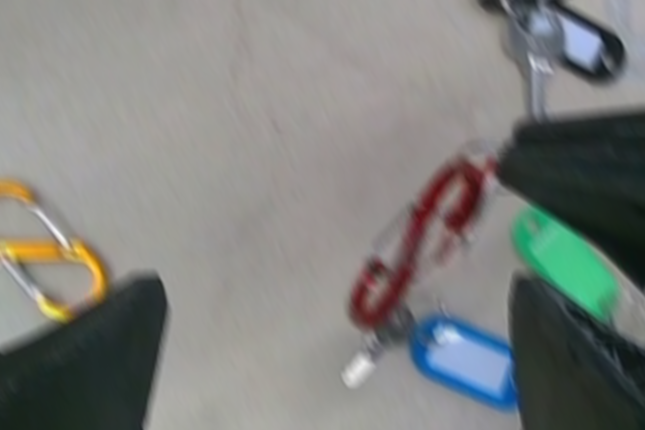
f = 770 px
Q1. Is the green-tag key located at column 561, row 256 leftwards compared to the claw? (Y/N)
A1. N

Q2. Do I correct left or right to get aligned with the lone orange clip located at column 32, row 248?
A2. left

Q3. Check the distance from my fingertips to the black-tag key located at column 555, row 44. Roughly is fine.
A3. 180 mm

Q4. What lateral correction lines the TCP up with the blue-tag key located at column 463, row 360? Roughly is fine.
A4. 38 mm to the right

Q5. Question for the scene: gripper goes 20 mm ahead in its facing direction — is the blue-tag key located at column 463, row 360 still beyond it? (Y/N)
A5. Y

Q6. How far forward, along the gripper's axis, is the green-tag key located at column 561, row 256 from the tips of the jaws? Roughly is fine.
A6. 83 mm

